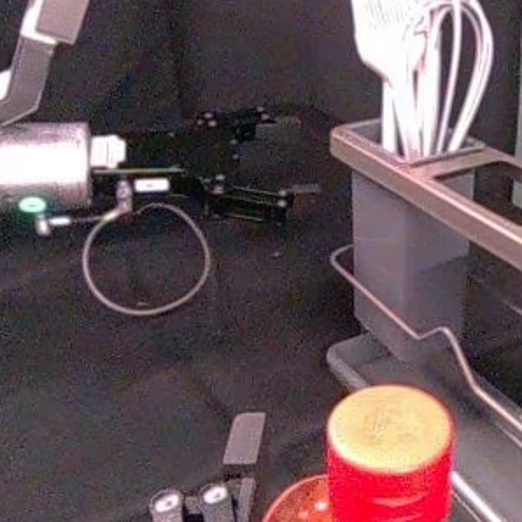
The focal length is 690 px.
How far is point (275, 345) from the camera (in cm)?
46.8
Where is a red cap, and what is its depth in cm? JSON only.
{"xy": [391, 466], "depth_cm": 14.9}
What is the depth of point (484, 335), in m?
0.48
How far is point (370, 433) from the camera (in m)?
0.16
